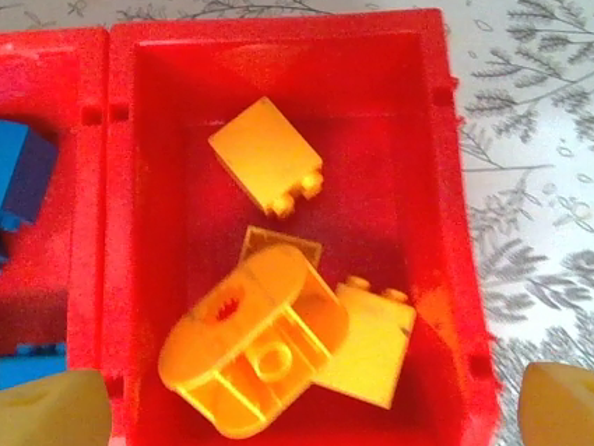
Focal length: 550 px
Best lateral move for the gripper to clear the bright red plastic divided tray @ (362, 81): left.
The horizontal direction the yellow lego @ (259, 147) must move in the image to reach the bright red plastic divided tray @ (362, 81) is right.
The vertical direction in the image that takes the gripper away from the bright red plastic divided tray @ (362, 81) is down.
